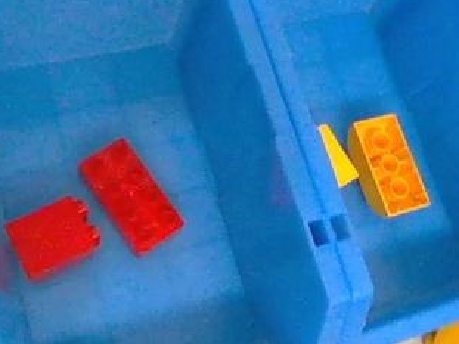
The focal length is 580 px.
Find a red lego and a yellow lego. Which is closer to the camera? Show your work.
Red lego: pixel (145, 216), depth ≈ 33.0 cm
Yellow lego: pixel (381, 154), depth ≈ 37.5 cm
Comparison: 33.0 < 37.5
Answer: red lego
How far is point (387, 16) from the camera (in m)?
0.406
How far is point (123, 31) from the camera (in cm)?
35.1
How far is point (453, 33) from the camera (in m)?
0.352
